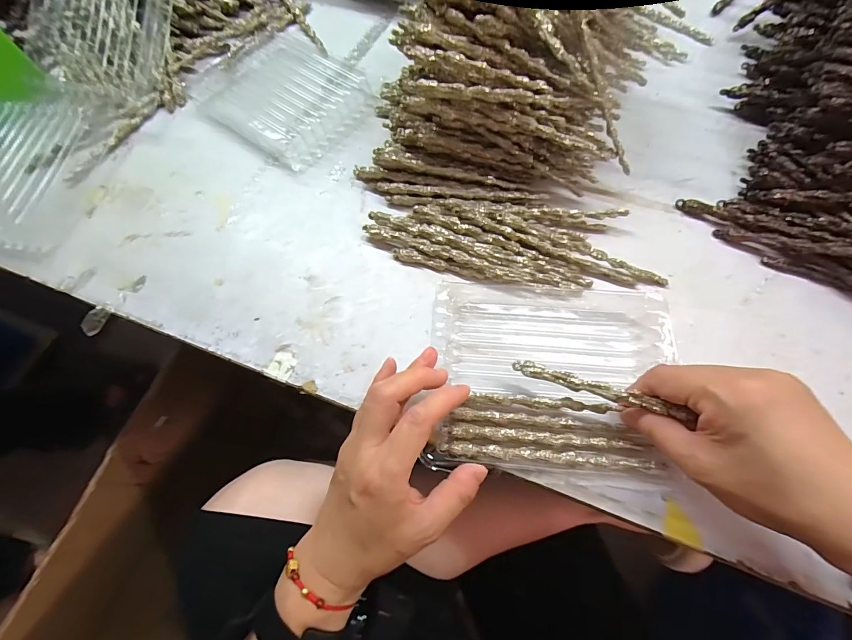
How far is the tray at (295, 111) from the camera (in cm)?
43.2
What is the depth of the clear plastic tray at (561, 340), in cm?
29.4
